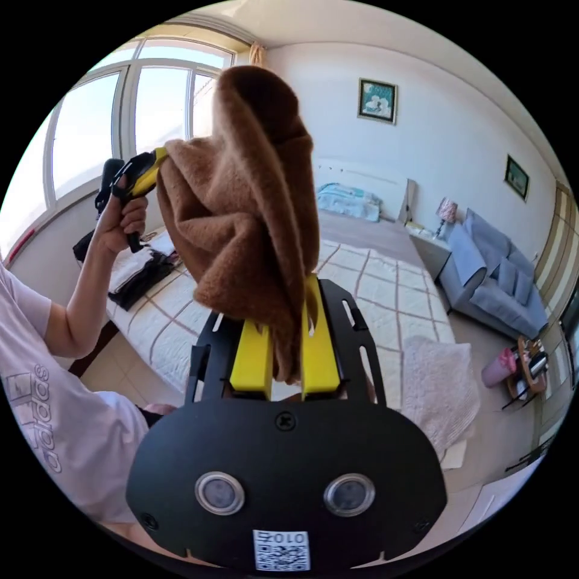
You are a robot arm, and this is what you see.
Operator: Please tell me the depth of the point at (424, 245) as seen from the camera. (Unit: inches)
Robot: Looks like 59.4in.
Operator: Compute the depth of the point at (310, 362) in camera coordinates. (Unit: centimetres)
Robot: 6.7cm.
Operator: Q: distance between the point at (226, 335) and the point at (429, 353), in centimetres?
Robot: roughly 50.6cm
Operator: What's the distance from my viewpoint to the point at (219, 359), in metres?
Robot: Around 0.068m.
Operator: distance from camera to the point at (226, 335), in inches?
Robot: Somewhere near 3.1in.
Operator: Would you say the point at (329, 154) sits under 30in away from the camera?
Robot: No.
